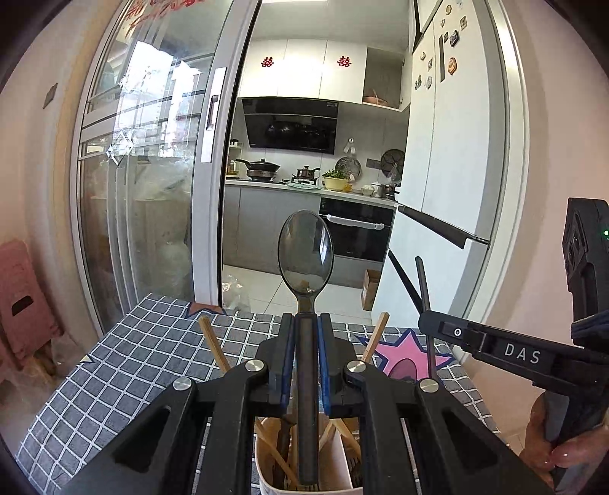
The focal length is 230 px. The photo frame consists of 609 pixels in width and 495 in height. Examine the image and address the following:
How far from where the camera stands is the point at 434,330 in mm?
147

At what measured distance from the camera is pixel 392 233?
1.323 metres

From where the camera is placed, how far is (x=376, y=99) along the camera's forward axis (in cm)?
163.5

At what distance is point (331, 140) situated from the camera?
6.711 ft

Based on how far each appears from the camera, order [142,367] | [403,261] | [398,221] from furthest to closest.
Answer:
[398,221] > [403,261] > [142,367]

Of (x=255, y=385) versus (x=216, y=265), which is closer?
(x=255, y=385)

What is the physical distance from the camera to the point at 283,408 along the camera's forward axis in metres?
0.067

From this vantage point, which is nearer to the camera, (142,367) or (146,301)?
(142,367)

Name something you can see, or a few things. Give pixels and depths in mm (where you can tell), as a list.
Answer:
- dark spoon (305, 251): 140 mm
- utensil holder (333, 468)

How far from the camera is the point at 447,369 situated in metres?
0.391

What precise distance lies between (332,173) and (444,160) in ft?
4.314

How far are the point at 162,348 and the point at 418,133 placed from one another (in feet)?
4.283

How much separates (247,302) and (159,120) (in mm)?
952

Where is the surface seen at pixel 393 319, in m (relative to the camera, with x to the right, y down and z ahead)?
(0.407, 0.277, 1.034)

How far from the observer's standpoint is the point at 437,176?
0.729 m

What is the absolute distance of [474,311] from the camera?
0.425 meters

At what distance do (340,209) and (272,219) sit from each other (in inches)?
22.01

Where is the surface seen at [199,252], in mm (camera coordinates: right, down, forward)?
(-244, -19, 494)
